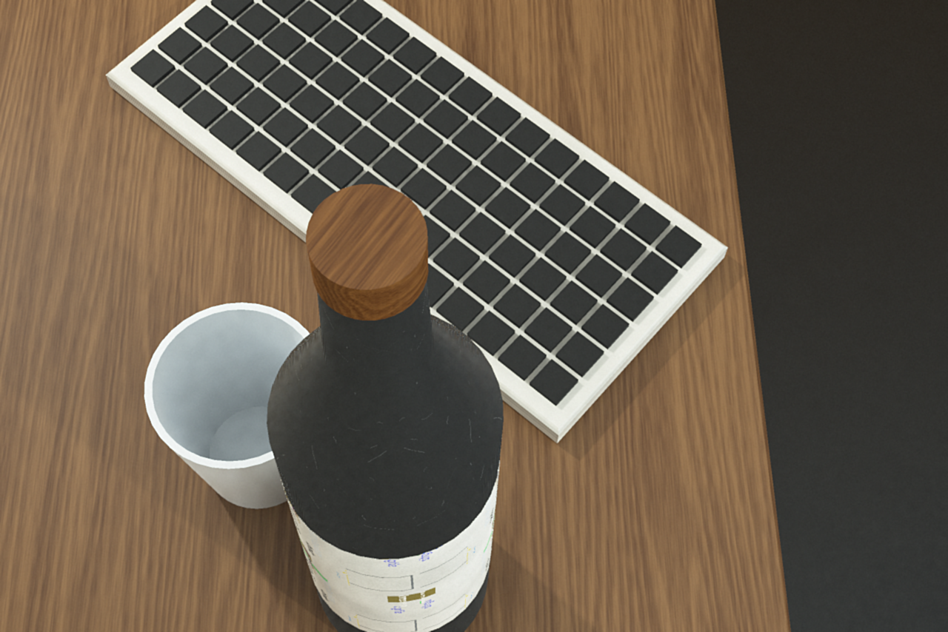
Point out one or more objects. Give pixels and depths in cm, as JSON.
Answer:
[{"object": "keyboard", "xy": [462, 152], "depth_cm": 69.2}]

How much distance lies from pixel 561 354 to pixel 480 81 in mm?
160

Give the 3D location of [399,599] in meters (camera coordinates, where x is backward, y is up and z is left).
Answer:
(-0.506, -0.104, 0.027)

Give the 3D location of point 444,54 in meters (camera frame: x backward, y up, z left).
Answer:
(-0.719, 0.136, 0.016)

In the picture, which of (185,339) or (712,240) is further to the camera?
(712,240)

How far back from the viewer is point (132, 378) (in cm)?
65.0

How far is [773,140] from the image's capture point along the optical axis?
1.735m

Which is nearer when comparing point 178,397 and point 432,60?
point 178,397

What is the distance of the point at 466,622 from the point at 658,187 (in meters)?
0.246

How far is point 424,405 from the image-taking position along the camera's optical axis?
0.401m

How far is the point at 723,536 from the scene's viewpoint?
2.038ft

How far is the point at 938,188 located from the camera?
1.707 metres

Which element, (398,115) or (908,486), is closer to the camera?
(398,115)

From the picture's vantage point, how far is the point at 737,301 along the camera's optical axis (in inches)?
26.53

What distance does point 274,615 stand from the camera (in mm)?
602

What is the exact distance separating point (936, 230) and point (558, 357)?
117.0 cm

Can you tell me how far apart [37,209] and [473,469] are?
1.158 feet

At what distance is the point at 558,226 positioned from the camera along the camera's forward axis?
671 millimetres
